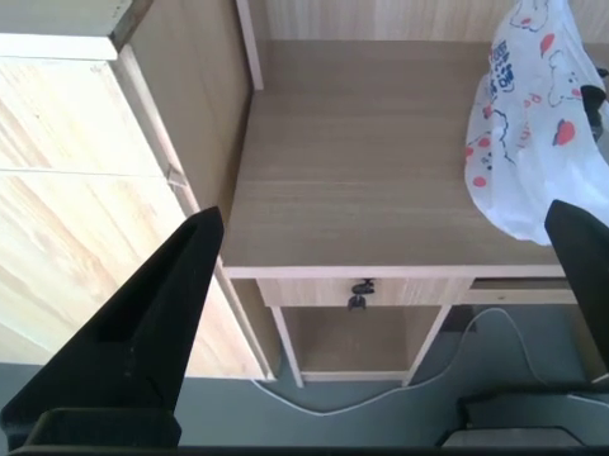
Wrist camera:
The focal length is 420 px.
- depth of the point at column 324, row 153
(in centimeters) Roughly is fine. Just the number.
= 60
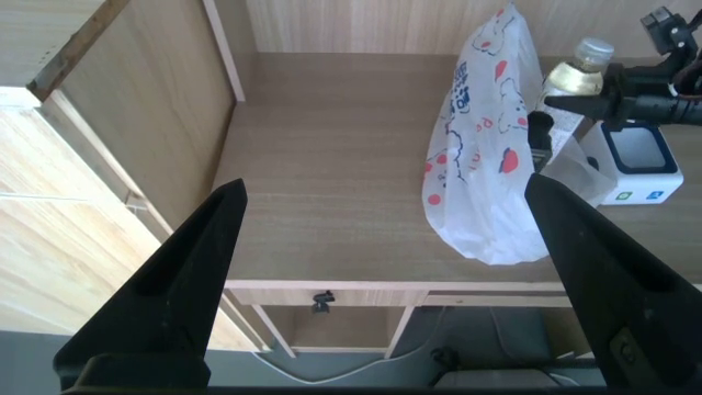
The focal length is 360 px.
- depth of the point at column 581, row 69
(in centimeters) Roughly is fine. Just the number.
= 41
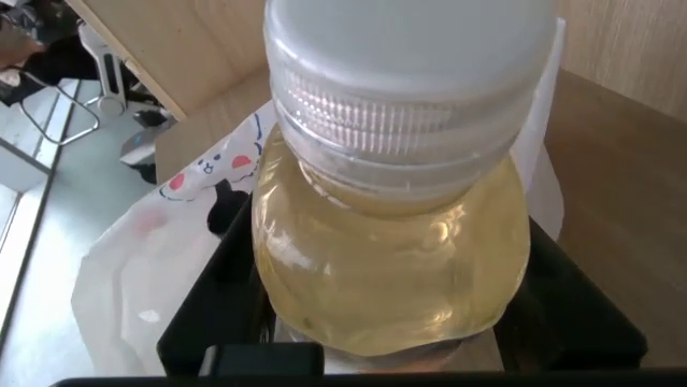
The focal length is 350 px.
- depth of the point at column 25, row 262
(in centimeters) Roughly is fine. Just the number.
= 165
